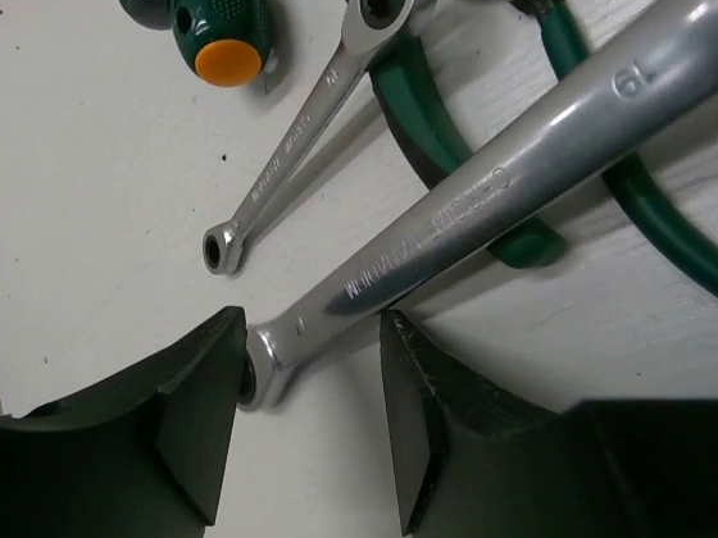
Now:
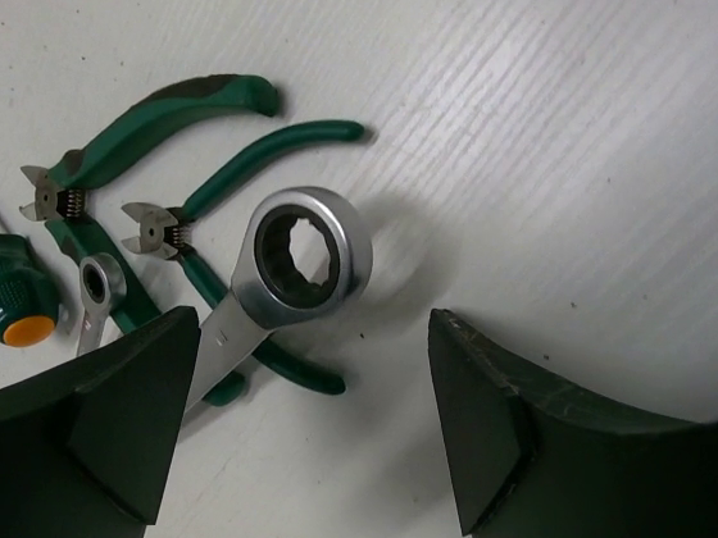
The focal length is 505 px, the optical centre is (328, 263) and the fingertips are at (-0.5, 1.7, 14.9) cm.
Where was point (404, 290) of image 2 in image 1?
out of view
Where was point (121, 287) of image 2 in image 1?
[420, 16]
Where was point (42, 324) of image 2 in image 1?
[247, 60]
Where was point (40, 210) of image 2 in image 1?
out of view
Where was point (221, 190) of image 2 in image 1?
out of view
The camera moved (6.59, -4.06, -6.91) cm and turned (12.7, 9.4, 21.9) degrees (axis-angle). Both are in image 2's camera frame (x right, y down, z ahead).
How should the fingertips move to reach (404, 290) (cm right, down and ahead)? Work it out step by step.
In image 1: out of view, so can't triangulate
Estimated depth ≈ 15.7 cm
Right of the camera = (x − centre x) × depth / focal length = (404 − 328) × 15.7 / 505 = 2.4 cm
Down from the camera = (y − centre y) × depth / focal length = (290 − 263) × 15.7 / 505 = 0.8 cm
Offset = (right, down, depth) − fingertips = (2.4, 0.8, 15.7) − (-0.5, 1.7, 14.9) = (2.9, -0.9, 0.8) cm
Between the fingers? maybe
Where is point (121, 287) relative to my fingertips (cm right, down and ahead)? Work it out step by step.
In image 1: (420, 16)
Lens distortion: small
With the camera's turn undone = (420, 16) rotated by (-12.7, -9.4, -21.9) degrees = (264, 142)
Parallax in y = 142 − 287 = -145 px
Pixels from centre = 142 − 263 = -121 px
Depth = (focal length × move down − pixels from centre × move ahead) / parallax = (505 × (-4.06) − (-121) × (-6.91)) / (-145) = (-2050.3 − 836.11) / (-145) = -2886.41 / (-145) = 19.9 cm
Right of the camera = (x − centre x) × depth / focal length = (121 − 328) × 19.9 / 505 = -8.2 cm
Down from the camera = (y − centre y) × depth / focal length = (287 − 263) × 19.9 / 505 = 0.9 cm
Offset = (right, down, depth) − fingertips = (-8.2, 0.9, 19.9) − (-0.5, 1.7, 14.9) = (-7.7, -0.8, 5.0) cm
Between the fingers? no
